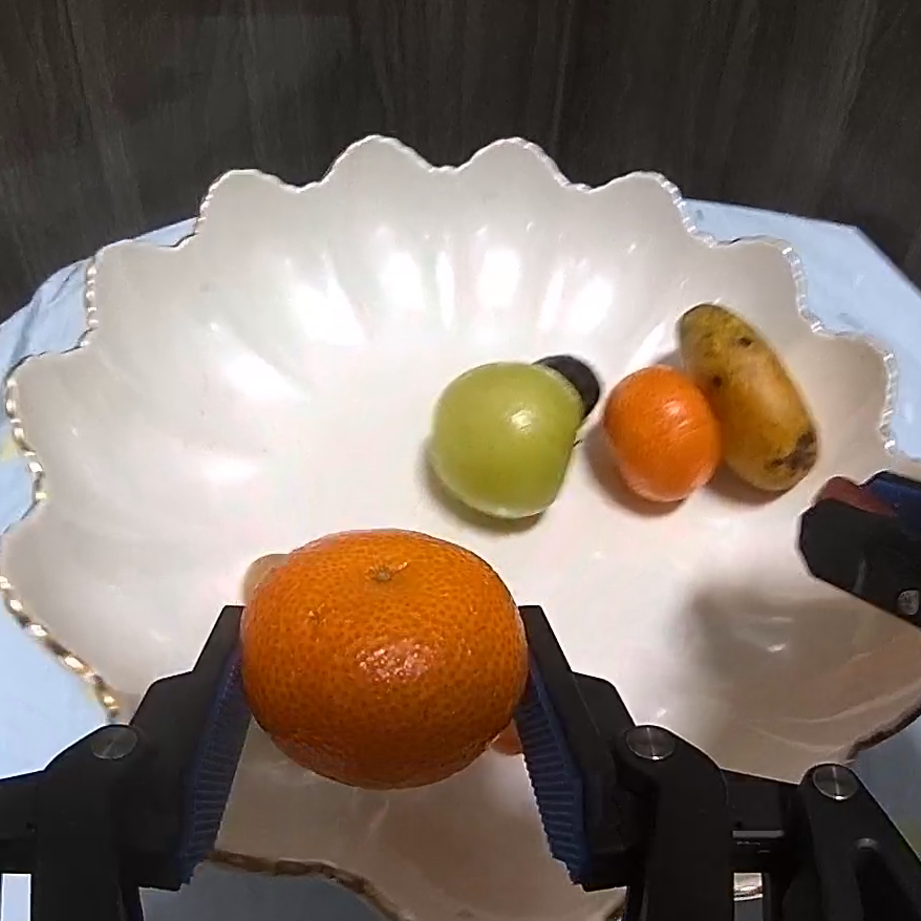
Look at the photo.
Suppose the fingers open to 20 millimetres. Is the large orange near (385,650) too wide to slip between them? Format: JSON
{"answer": true}

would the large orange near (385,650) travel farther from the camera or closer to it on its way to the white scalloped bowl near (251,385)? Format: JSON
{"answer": "farther"}

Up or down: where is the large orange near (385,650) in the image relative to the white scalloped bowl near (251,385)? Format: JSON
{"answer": "down"}

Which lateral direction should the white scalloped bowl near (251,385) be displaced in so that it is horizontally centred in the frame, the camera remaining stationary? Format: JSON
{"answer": "right"}

